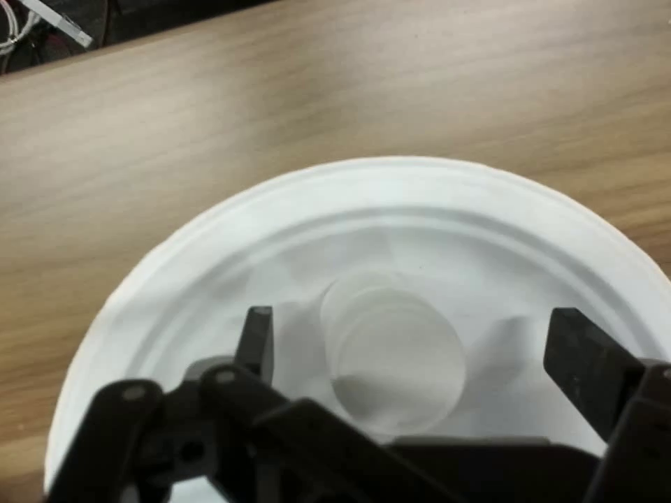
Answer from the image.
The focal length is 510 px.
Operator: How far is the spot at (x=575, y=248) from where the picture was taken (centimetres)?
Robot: That's 15.8 centimetres.
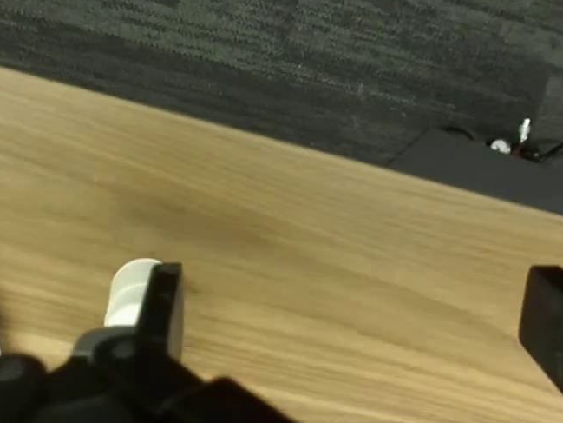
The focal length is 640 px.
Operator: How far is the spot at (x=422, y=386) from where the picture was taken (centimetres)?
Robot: That's 34.8 centimetres.
